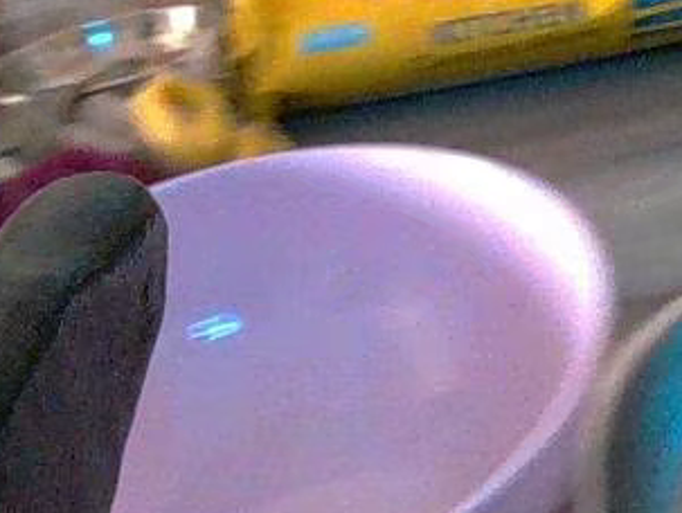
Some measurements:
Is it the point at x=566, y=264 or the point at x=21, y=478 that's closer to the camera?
point at x=21, y=478
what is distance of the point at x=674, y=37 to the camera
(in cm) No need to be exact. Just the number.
35
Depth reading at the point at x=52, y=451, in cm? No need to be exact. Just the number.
7
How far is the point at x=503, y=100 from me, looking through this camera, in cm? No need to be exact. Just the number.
36
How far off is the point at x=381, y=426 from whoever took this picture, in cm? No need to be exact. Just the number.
20
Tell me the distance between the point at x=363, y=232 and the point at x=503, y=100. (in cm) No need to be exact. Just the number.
18
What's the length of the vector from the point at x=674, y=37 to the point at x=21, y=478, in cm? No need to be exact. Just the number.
34
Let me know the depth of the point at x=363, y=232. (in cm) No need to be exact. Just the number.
20
